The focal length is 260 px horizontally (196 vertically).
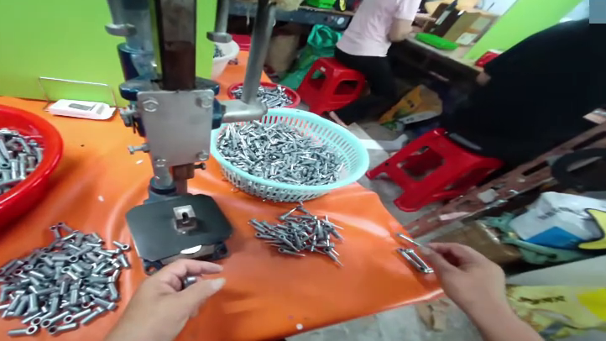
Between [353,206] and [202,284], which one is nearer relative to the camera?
[202,284]

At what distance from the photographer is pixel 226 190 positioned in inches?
17.98

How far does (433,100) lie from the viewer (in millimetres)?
2008

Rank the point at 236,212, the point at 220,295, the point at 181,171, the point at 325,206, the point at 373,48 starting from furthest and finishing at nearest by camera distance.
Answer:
the point at 373,48, the point at 325,206, the point at 236,212, the point at 220,295, the point at 181,171

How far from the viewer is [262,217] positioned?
0.43 meters

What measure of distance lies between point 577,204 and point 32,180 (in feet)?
5.48

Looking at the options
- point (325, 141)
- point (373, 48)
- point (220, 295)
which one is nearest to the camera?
point (220, 295)

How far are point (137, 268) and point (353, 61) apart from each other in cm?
208.9

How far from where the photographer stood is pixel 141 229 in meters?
0.32

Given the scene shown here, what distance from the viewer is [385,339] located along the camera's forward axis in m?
0.96

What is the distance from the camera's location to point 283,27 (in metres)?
2.55

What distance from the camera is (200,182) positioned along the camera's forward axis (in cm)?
46.0

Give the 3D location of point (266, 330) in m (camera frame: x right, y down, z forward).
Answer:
(-0.043, 0.253, 0.293)

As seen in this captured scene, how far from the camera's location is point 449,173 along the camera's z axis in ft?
4.76

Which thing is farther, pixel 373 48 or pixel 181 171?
pixel 373 48

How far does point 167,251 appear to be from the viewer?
30.4 cm

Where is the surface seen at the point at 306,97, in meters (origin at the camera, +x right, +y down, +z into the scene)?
(0.005, -0.722, 2.063)

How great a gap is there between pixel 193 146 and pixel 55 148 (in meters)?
0.25

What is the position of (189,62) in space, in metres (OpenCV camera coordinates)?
(-0.071, -0.089, 0.157)

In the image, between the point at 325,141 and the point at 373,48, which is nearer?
the point at 325,141

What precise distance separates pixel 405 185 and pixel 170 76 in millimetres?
1496

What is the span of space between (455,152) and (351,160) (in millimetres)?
1009

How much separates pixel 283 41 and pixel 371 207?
2.56m
